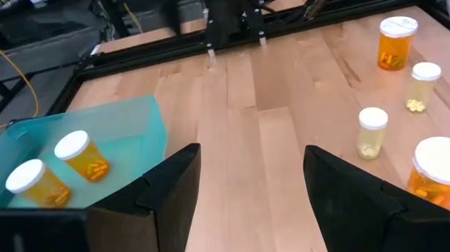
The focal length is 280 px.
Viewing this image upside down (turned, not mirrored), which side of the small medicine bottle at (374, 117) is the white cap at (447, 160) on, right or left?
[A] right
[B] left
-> [B] left
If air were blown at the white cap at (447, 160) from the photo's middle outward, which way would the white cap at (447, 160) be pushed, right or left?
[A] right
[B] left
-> [A] right
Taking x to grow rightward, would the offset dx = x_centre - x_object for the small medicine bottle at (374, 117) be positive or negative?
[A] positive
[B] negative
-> [B] negative
